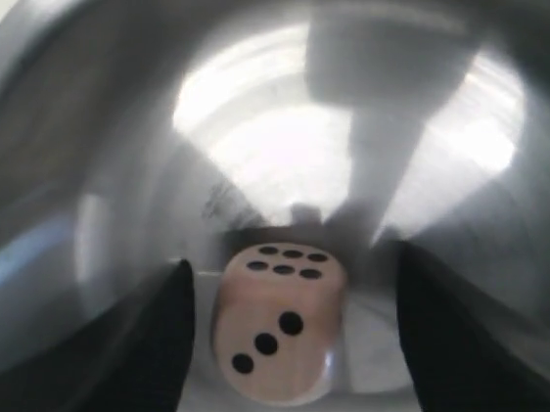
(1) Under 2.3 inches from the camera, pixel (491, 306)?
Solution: No.
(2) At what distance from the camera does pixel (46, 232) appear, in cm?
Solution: Roughly 13.0 centimetres.
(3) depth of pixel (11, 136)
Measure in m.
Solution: Roughly 0.105 metres.
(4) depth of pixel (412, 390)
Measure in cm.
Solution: Roughly 13.9 centimetres.
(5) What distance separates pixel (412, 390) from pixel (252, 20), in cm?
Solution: Roughly 10.9 centimetres.
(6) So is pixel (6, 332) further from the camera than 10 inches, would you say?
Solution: No.
